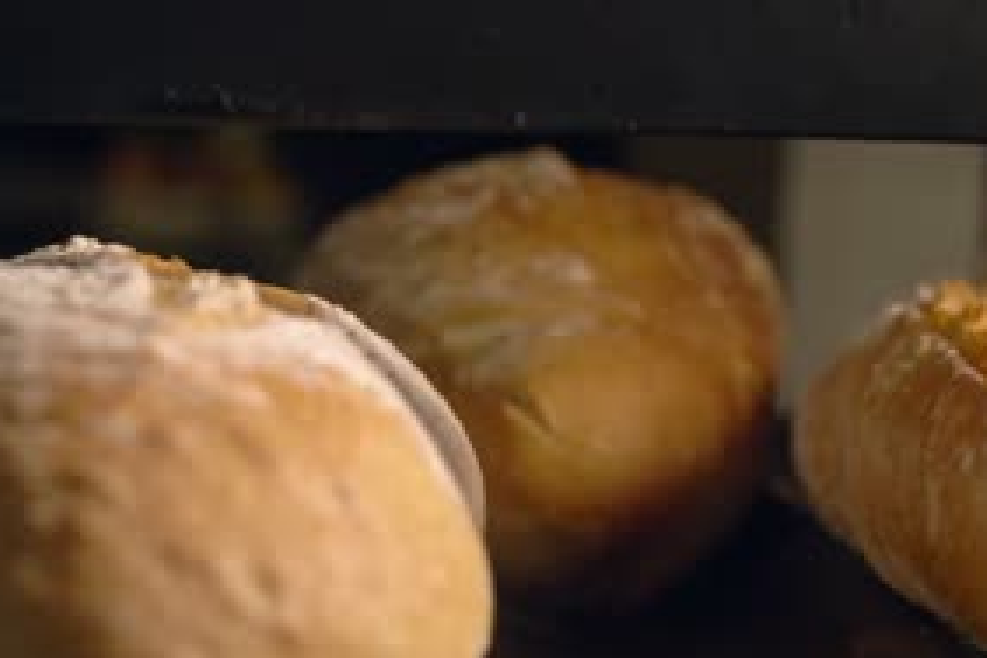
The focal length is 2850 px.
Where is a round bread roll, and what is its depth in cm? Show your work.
Pixel: (575, 358)
Opposite edges: (432, 173), (715, 540)
Size in pixels = √((715 − 432)² + (540 − 173)²) = 463 px
Real size ≈ 10.5 cm
Distance = focal length × real size / size in pixels = 2850 × 10.5 / 463 = 64.6 cm
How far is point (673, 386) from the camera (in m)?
0.638
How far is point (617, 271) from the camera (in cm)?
65.3
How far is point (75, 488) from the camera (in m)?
0.417
